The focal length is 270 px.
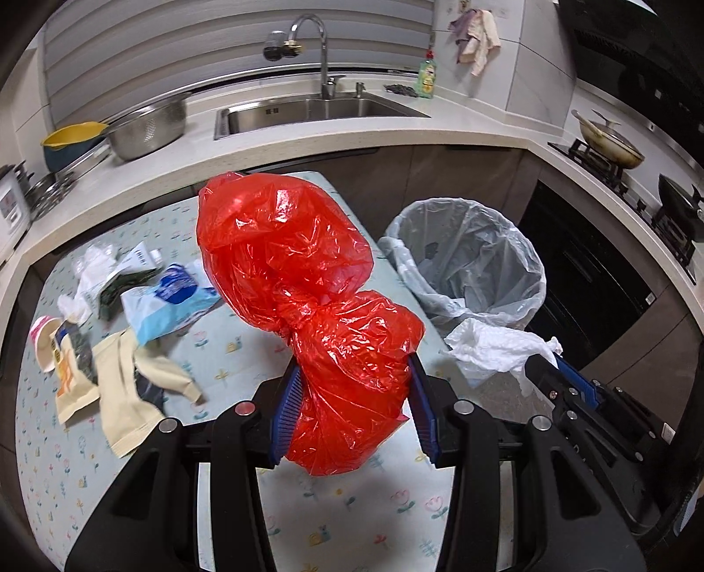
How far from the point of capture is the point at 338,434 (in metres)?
0.096

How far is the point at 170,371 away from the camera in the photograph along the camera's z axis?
0.198 meters

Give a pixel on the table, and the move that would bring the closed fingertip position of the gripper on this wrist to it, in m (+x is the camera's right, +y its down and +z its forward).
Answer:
(229, 343), offset (-0.124, 0.024, 0.119)

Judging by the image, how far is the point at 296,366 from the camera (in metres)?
0.098

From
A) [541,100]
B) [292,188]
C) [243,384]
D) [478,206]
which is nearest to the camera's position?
[292,188]

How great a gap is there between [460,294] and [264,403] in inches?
22.17

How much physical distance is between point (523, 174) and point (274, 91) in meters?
0.967

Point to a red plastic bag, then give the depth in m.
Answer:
(317, 317), 0.105 m

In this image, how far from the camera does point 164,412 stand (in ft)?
0.634

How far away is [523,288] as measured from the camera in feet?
1.239

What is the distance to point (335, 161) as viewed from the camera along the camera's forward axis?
54.0 cm

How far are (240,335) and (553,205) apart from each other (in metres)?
0.995

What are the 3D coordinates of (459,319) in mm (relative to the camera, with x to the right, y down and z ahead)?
(122, 38, 291)

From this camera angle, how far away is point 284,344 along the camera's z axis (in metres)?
0.252

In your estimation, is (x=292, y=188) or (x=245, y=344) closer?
(x=292, y=188)

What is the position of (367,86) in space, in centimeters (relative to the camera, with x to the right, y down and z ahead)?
(6.1, -83.0, 90.7)

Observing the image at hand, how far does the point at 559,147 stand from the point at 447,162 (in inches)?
21.02

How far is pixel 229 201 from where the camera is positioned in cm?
10.0

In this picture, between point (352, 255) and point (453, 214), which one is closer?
point (352, 255)
